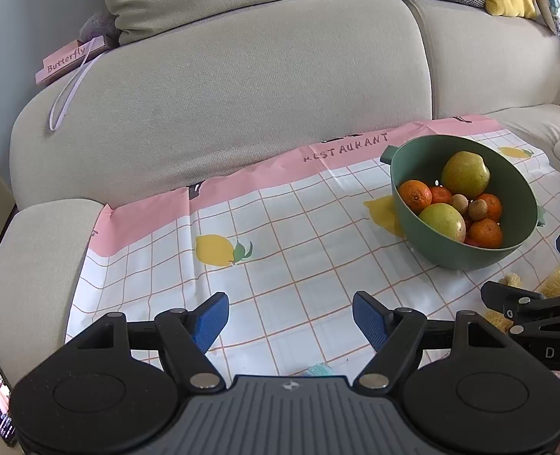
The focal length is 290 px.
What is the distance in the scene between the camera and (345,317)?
0.944 feet

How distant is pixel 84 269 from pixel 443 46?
2.721 ft

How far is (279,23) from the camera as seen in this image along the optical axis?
16.88 inches

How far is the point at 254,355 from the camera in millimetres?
277

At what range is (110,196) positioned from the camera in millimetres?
502

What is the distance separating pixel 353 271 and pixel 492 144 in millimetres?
412

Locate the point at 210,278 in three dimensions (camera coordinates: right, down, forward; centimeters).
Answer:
(-8.4, 6.2, 34.0)

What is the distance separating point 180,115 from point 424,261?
444 millimetres

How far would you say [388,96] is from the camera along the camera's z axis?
1.681 feet

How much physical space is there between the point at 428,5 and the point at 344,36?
26.8cm

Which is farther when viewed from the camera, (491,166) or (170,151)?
(170,151)

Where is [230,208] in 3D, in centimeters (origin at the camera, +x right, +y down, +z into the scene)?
(-7.3, -2.7, 41.7)

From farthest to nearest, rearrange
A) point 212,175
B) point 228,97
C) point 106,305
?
point 212,175, point 228,97, point 106,305

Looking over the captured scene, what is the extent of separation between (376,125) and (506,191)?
30.7 cm

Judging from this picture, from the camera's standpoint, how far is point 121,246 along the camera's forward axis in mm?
433

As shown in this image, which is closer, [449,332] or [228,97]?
[449,332]

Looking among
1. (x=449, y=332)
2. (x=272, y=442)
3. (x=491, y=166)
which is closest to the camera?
(x=272, y=442)

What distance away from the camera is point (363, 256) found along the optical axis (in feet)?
1.071

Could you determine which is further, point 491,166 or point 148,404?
point 491,166

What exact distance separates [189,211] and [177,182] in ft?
0.362

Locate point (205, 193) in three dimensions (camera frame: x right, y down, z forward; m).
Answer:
(-0.119, -0.054, 0.448)

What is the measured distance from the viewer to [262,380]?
0.204 ft

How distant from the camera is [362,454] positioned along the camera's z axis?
3.8 cm
